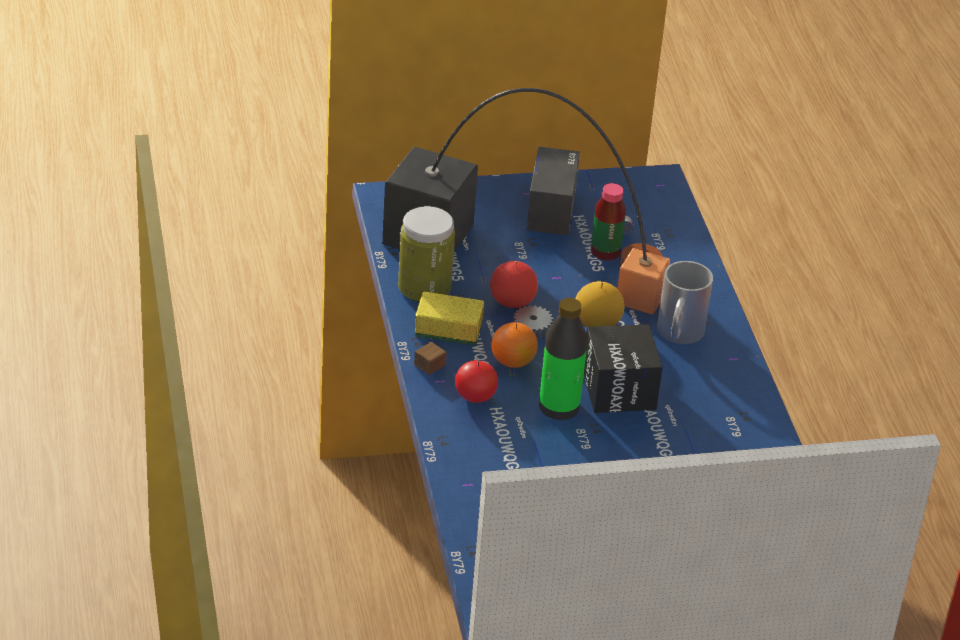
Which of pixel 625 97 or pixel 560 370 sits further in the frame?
pixel 625 97

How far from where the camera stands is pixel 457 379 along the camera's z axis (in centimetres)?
329.7

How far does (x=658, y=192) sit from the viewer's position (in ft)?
12.27

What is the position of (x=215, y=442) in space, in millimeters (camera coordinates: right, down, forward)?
(-488, 226, 4361)

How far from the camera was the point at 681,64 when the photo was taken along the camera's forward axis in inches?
215.40

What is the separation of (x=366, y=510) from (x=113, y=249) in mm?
910

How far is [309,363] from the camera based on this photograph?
4554 mm

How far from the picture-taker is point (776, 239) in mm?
4962

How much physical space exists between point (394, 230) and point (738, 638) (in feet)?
3.03

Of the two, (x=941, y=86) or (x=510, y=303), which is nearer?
(x=510, y=303)

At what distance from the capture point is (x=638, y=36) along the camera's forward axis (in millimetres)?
3884

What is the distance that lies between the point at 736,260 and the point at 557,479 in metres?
2.23

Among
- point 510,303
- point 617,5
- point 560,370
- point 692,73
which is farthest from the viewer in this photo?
point 692,73

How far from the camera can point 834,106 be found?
17.627ft

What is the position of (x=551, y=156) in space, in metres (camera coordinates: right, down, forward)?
(0.111, -0.254, 3.668)

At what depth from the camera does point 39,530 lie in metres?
4.15

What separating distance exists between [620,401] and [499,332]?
201 millimetres
